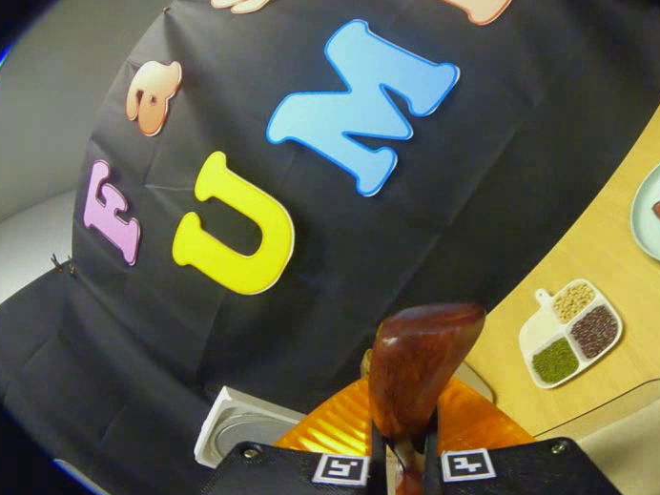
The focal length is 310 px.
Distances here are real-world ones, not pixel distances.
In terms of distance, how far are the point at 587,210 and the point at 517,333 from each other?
11.67 inches

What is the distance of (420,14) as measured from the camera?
1.411ft

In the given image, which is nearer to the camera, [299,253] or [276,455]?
[276,455]

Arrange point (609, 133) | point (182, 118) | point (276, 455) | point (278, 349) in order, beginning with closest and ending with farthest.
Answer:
point (276, 455)
point (609, 133)
point (182, 118)
point (278, 349)

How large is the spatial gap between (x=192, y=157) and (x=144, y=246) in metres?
0.34

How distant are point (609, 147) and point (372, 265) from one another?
60.1 centimetres

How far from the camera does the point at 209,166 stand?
65.7 cm

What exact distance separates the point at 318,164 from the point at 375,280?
0.30 m

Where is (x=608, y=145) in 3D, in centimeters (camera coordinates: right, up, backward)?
(55.7, 24.7, -39.9)

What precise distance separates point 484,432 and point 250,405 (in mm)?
401

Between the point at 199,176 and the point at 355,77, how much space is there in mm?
429

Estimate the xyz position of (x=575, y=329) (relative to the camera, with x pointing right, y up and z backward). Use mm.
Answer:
(331, -136, -310)

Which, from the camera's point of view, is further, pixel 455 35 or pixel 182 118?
pixel 182 118

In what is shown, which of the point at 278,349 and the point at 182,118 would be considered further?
the point at 278,349

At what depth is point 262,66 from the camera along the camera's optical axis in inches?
21.82

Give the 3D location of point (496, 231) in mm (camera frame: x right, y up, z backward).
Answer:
(328, 37, -544)

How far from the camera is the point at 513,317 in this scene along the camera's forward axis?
47.5cm

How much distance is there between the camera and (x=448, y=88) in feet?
1.57

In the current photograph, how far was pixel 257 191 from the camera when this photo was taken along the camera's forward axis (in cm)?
64.5

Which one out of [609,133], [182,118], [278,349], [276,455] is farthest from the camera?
[278,349]

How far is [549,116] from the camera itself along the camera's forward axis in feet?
1.41

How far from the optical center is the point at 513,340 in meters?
0.44

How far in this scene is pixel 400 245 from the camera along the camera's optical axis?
0.61 metres
